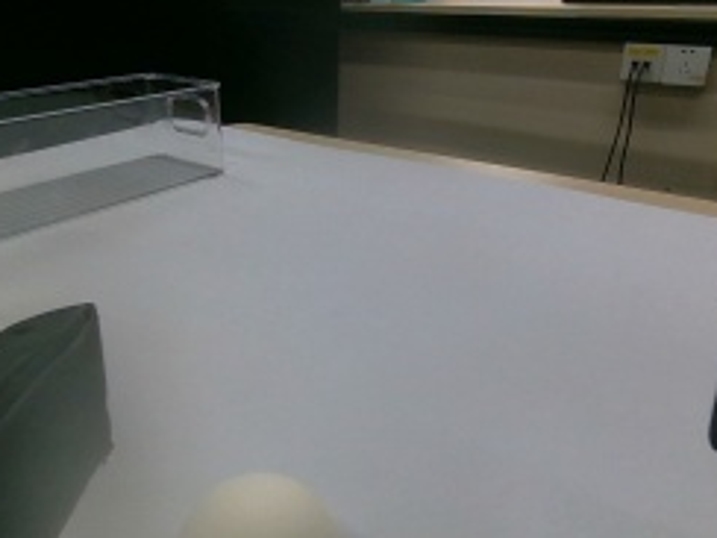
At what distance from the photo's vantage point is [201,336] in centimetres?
29.3

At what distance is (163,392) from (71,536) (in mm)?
73

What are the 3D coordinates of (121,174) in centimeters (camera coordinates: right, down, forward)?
(-16.9, -6.7, 45.5)

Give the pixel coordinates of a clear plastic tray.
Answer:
(13, 160)

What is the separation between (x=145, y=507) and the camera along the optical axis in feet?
0.651

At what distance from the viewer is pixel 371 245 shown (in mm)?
387

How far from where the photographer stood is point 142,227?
423 millimetres

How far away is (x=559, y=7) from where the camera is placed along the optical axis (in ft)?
4.853

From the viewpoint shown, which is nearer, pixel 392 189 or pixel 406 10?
pixel 392 189

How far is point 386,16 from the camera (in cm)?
177.1

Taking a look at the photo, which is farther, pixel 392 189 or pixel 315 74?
pixel 315 74

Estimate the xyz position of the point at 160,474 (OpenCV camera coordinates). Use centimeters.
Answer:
(-6.6, 6.9, 21.1)

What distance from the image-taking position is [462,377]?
10.22 inches

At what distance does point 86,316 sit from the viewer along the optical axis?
3.34 inches

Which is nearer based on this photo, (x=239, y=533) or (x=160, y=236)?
(x=239, y=533)

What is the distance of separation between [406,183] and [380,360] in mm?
246

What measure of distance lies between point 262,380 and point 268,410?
21mm

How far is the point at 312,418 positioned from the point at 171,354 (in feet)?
0.262
